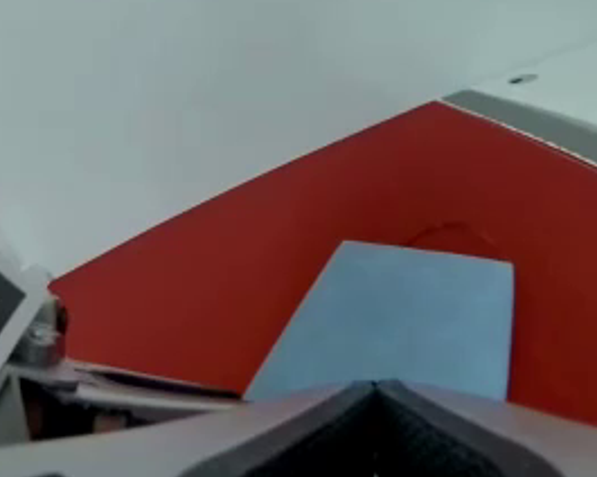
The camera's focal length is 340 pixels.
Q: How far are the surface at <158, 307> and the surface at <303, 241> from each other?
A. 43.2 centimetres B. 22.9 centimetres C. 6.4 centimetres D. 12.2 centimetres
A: B.
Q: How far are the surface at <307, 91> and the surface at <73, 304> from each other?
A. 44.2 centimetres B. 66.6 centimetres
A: B.
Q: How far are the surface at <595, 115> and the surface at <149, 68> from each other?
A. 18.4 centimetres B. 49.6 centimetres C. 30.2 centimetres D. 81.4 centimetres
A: D.
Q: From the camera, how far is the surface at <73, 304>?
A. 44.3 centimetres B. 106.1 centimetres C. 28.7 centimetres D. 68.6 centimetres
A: D.
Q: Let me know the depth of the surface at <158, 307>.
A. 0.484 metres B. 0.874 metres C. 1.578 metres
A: A.
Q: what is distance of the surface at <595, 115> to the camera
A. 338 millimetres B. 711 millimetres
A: A.
